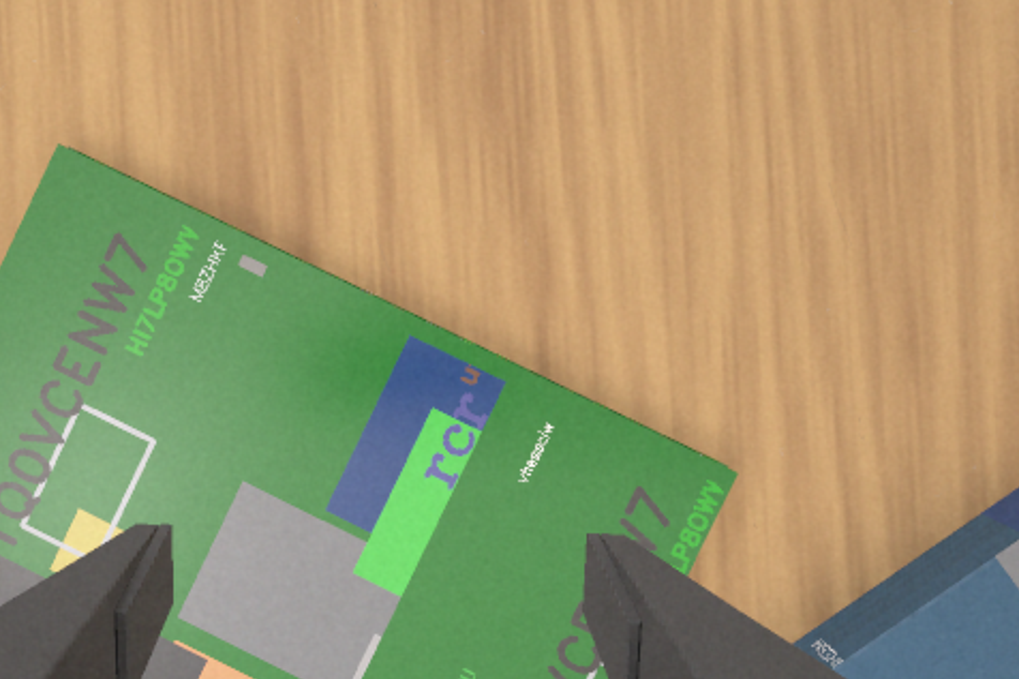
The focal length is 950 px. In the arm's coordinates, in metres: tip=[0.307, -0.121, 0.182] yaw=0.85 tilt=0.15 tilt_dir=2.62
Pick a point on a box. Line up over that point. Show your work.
Box: at (966, 637)
Going straight down, the gripper lands at: (392, 424)
Offset right in the image: about 0.173 m
Offset up in the image: about -0.057 m
Image right, in the arm's axes = (cos(yaw), sin(yaw)) = (cos(0.85), sin(0.85)) = (0.660, 0.751)
Image up, in the arm's axes = (-sin(yaw), cos(yaw)) = (-0.751, 0.660)
Move = offset right * image right + offset up * image up = 0.173 * (0.660, 0.751) + (-0.057) * (-0.751, 0.660) = (0.157, 0.092) m
Goal = tip + move = (0.307, -0.121) + (0.157, 0.092) = (0.464, -0.029) m
Length of the move = sqrt(0.157^2 + 0.092^2) = 0.182 m
Already lined up (within 0.02 m)? 0.182 >= 0.02, so no
